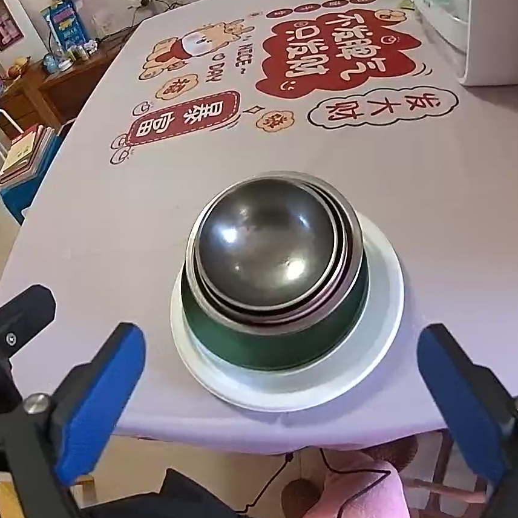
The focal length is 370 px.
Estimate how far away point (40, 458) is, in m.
0.057
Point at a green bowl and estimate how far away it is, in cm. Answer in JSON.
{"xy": [254, 351], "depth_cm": 29.6}
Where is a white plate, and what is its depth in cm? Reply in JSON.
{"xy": [304, 387], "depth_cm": 28.9}
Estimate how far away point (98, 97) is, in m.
0.743
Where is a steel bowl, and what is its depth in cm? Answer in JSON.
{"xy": [267, 242], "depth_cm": 29.0}
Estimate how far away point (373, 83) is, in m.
0.534
